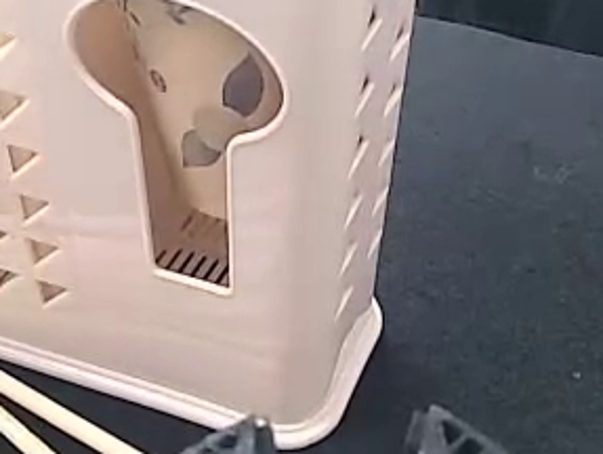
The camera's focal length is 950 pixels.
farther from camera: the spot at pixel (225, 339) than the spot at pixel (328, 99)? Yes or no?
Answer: Yes.
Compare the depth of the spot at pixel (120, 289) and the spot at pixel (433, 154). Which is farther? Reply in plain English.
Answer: That's the spot at pixel (433, 154).
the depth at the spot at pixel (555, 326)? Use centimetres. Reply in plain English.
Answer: I'd say 31.4 cm.
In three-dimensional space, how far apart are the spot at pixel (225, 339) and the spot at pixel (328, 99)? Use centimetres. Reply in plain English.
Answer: About 8.7 cm apart.
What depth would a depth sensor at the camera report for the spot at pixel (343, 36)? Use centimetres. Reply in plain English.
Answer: Depth: 19.1 cm.
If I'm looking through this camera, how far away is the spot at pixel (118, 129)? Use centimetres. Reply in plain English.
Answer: That's 22.2 cm.
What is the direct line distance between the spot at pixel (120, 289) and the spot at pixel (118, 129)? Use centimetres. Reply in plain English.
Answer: Straight line: 5.6 cm.
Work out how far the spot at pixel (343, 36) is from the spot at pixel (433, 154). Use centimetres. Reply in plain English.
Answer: ~20.4 cm
